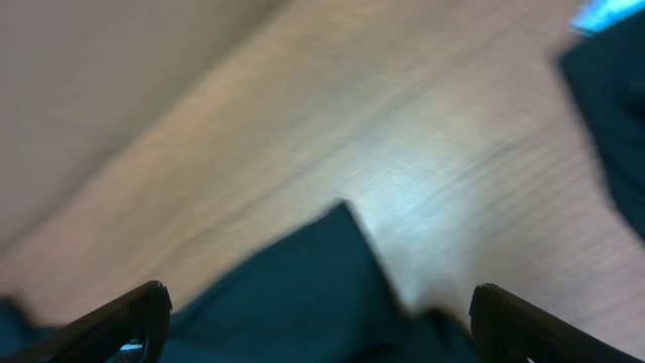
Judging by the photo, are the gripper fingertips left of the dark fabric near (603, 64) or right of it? left
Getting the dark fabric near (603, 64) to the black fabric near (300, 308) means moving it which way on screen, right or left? left
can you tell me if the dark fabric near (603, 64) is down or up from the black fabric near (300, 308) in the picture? up
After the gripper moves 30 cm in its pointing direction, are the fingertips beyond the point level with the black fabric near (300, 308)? yes
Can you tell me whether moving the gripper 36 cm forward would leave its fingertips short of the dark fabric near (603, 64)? no
